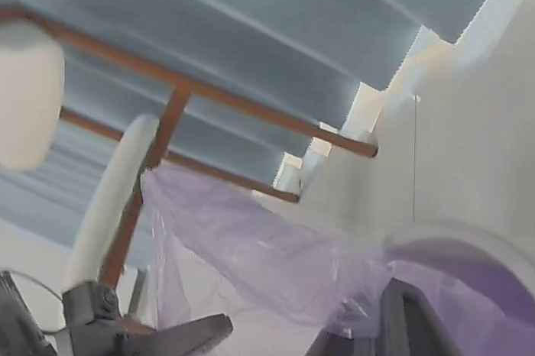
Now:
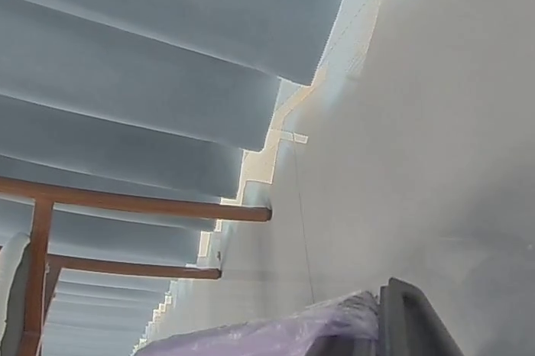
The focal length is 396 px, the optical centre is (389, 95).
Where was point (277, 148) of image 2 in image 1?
[393, 96]
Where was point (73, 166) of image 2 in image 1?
[204, 66]
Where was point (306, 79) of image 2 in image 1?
[452, 38]
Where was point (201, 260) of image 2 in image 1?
[278, 182]
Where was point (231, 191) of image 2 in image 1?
[338, 123]
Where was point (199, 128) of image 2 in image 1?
[337, 58]
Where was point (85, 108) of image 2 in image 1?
[246, 14]
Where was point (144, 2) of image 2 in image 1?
out of view
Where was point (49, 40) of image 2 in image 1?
out of view
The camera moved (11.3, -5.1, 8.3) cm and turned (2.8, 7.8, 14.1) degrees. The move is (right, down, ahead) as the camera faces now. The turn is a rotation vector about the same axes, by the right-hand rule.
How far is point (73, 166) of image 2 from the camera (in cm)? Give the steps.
Match in image 1: (204, 66)
Lens distortion: too large to triangulate
Depth ~ 59.5 cm
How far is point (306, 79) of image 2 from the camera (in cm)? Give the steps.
Match in image 1: (452, 38)
Lens distortion: small
Corrected for the turn = (452, 38) rotated by (-2.8, -7.8, -14.1) degrees = (385, 51)
Disparity in x = 385 - 306 = 79 px
Pixels from centre = 385 - 389 = -4 px
Depth = (focal length * move right - pixels from centre * move ahead) / disparity = (396 * 11.3 - (-4) * 8.3) / 79 = (4474.8 - (-33.2)) / 79 = 4508 / 79 = 57.1 cm
